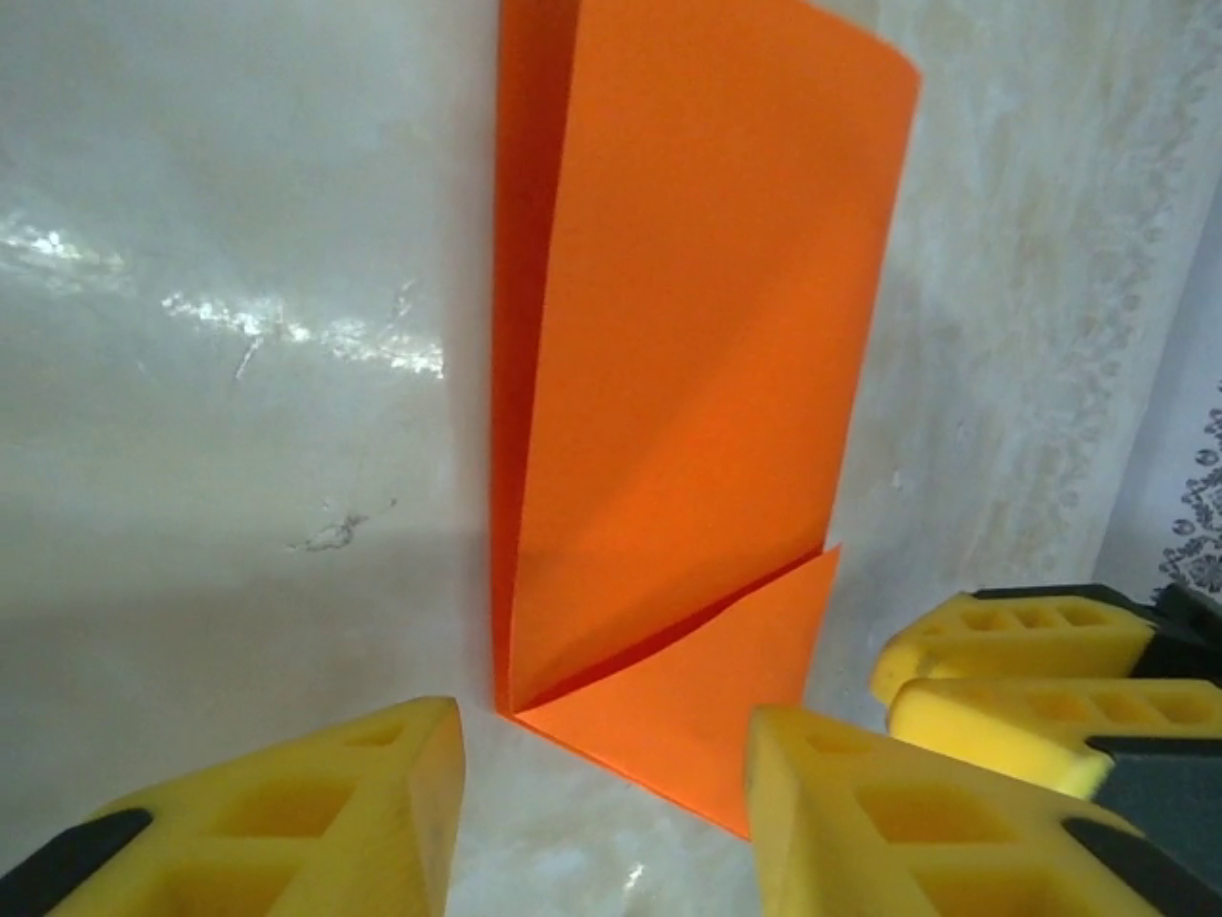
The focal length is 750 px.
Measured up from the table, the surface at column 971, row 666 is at 4 cm.
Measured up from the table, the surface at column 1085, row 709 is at 7 cm.
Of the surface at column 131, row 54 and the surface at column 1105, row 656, the surface at column 131, row 54 is lower.
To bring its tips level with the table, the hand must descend 3 cm.
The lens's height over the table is 8 cm.
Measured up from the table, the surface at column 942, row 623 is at 3 cm.
